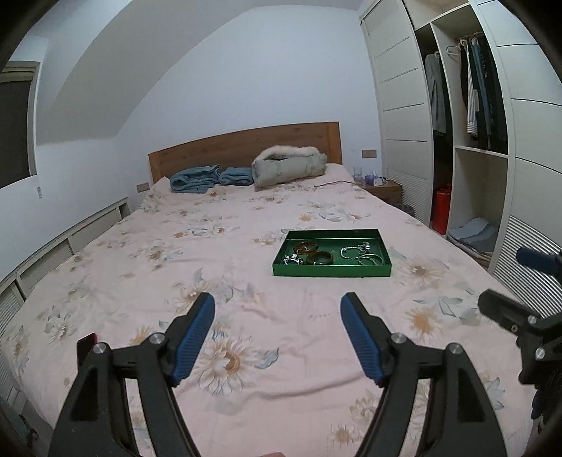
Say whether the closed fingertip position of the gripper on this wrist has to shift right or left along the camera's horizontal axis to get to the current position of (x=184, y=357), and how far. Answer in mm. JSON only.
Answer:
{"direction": "left", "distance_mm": 37}

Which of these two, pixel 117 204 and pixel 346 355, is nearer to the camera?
pixel 346 355

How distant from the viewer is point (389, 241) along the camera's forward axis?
0.622 m

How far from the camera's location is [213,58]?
4.894 feet

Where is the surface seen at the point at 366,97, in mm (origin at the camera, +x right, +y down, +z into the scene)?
(883, -1388, 1695)

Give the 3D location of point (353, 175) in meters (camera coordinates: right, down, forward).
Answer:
(0.724, -0.592, 1.946)

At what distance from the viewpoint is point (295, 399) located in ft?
0.810

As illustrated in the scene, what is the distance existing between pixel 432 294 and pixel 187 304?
56.4 centimetres

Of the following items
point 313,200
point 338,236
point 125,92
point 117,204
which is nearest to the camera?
point 338,236

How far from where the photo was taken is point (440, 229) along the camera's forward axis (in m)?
1.363

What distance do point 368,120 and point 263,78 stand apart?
43.22 inches

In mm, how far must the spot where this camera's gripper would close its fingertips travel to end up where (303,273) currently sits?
408

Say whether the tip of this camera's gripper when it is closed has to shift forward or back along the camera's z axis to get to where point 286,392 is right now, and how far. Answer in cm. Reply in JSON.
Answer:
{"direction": "forward", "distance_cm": 12.7}

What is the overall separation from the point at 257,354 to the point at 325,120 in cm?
200.2

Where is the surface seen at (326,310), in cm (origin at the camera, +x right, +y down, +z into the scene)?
(9.7, 14.9, 41.3)

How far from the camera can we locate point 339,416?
209 millimetres

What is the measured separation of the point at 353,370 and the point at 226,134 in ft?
6.518

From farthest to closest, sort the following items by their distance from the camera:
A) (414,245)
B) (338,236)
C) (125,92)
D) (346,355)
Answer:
1. (125,92)
2. (338,236)
3. (414,245)
4. (346,355)

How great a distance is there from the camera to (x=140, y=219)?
1.273 meters

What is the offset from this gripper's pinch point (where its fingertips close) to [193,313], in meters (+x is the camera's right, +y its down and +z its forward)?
(-0.039, 0.001, -0.040)

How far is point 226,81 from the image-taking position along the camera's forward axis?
1603 mm

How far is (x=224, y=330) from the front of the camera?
0.388 meters

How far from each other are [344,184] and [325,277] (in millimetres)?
1057

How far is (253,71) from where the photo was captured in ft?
5.180

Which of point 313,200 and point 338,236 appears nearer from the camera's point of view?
point 338,236

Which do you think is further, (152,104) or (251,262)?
(152,104)

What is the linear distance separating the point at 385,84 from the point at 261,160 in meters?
1.447
